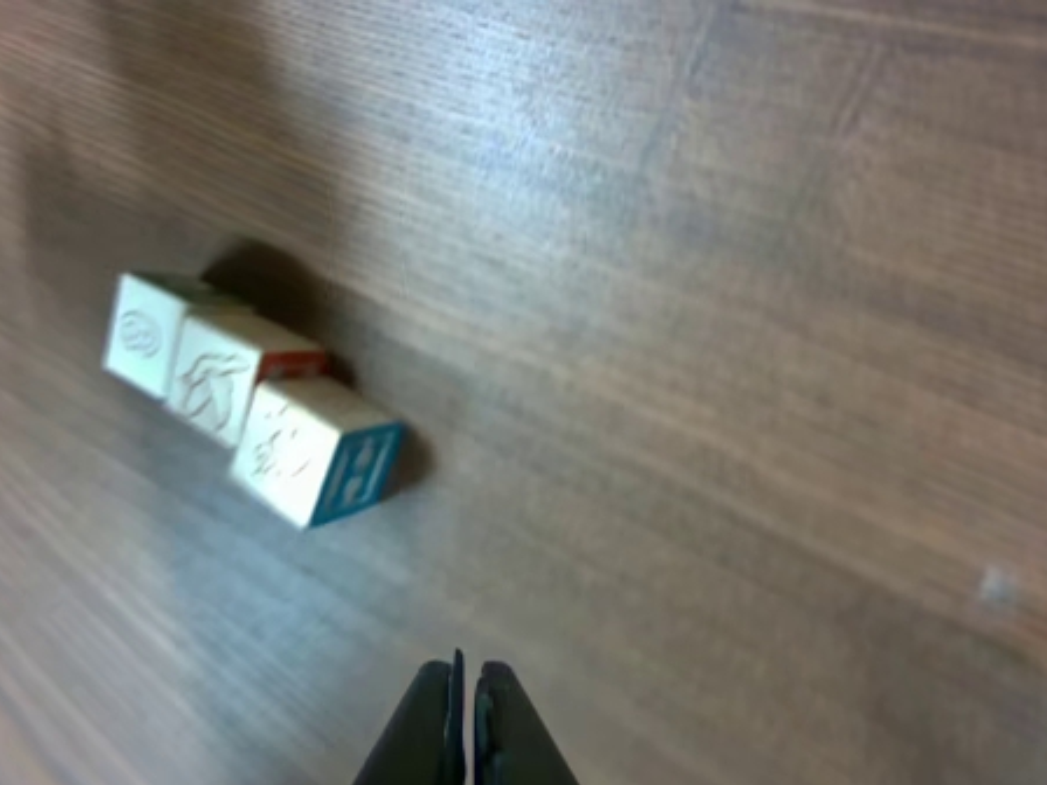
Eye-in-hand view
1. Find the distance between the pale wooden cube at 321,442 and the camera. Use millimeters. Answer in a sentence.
The camera sees the pale wooden cube at 321,442 at a depth of 193 mm.
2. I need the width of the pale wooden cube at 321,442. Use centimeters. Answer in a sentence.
Edge to edge, the pale wooden cube at 321,442 spans 4.0 cm.
